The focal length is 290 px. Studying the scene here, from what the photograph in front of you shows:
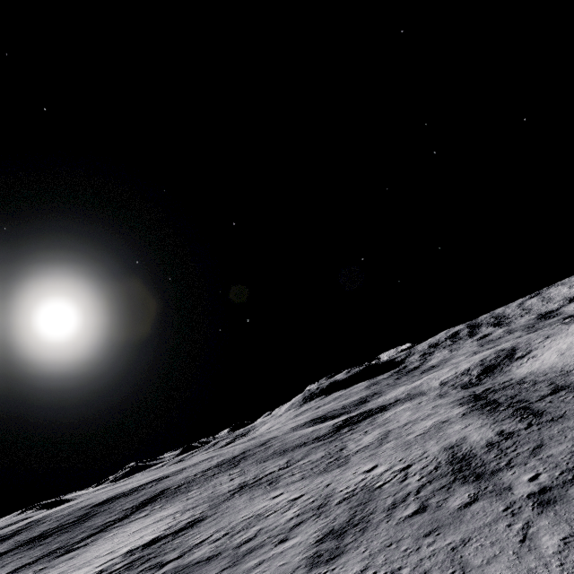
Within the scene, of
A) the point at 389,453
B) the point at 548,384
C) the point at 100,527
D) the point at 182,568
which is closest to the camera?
the point at 182,568

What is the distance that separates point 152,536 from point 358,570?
2284cm

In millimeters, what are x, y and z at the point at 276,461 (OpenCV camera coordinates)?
(-1272, 21520, 35406)

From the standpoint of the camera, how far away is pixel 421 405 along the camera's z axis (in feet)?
117

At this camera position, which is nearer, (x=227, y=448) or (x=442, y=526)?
(x=442, y=526)

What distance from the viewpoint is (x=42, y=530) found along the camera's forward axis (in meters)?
43.6

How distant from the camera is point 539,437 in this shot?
15.2 metres

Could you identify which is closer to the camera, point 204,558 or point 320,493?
point 204,558

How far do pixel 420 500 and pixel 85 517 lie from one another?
52990 millimetres

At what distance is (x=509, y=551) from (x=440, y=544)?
2.17m

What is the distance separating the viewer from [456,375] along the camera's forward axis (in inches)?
1921

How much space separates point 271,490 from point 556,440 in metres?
20.6

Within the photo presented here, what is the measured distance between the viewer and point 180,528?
23500 mm

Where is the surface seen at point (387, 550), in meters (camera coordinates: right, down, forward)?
(3.63, 9.55, 10.41)

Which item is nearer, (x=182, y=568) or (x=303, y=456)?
(x=182, y=568)

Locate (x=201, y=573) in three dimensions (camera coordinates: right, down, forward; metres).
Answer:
(-4.24, 14.18, 14.20)

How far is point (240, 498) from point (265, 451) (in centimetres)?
1957

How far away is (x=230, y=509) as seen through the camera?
2355 centimetres

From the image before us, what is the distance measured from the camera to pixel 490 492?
1166cm

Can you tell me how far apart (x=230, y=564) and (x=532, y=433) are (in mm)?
17320

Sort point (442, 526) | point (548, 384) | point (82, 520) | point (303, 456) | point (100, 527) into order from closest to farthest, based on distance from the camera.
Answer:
point (442, 526)
point (548, 384)
point (303, 456)
point (100, 527)
point (82, 520)

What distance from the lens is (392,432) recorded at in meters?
27.8

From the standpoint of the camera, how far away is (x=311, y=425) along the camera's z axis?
6619 centimetres
